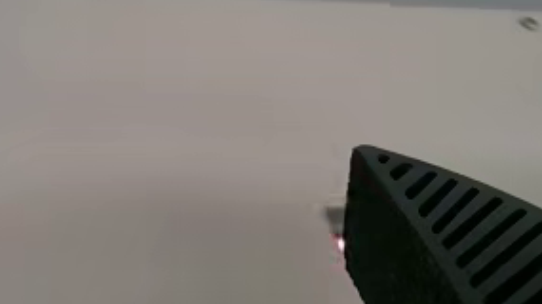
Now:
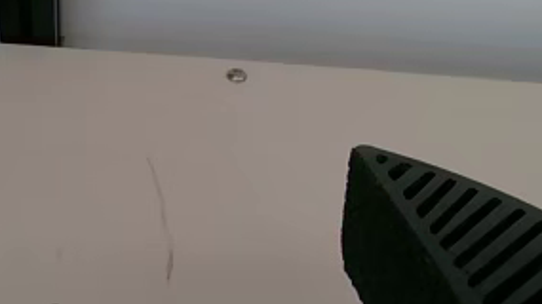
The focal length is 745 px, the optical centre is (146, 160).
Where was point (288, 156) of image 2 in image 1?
[18, 83]
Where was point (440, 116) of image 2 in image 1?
[174, 35]
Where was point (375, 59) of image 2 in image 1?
out of view
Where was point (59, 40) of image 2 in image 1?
out of view
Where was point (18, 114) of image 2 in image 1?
out of view
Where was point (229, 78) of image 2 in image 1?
out of view
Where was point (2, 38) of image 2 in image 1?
out of view
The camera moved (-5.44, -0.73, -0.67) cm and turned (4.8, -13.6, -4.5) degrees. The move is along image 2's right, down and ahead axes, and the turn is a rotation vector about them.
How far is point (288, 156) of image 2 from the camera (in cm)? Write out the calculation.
In image 1: (18, 83)
Lens distortion: small
With the camera's turn undone = (18, 83) rotated by (-4.8, 13.6, 4.5) degrees = (200, 144)
Shift in x = 200 − 288 = -88 px
Pixels from centre = 200 − 146 = 54 px
Depth = (focal length × move right − pixels from centre × move ahead) ÷ shift = (745 × (-5.44) − 54 × (-0.67)) ÷ (-88) = (-4052.8 − (-36.18)) ÷ (-88) = -4016.62 ÷ (-88) = 45.6 cm
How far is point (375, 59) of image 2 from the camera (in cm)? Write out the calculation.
In image 1: out of view, so can't triangulate
Depth ≈ 57.8 cm
